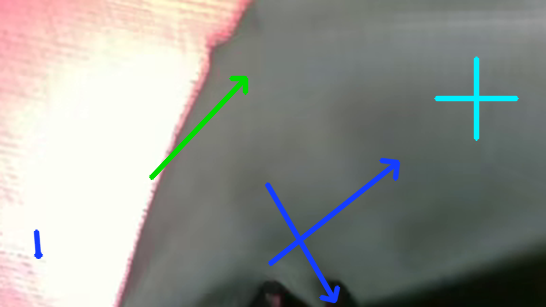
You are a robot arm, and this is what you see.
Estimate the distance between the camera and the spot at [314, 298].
11.6 cm
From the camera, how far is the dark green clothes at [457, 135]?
11.8 cm
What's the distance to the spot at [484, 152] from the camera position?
11.8 cm
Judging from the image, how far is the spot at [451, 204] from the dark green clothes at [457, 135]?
1.9 cm
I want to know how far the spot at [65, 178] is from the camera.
12.7 cm
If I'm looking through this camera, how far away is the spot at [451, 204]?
11.9 cm
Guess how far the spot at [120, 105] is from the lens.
12.8 cm
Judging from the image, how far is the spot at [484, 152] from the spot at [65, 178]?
11.7 cm
